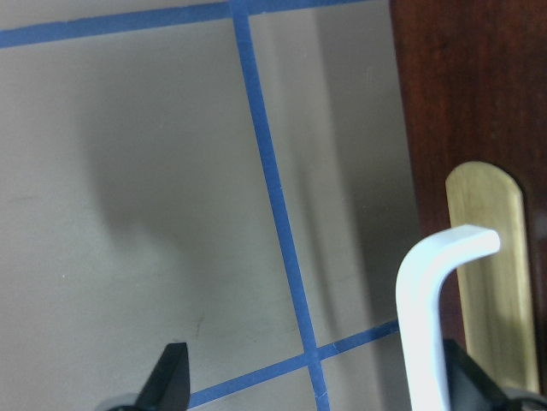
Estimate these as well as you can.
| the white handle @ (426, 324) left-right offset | 37 millimetres to the right |
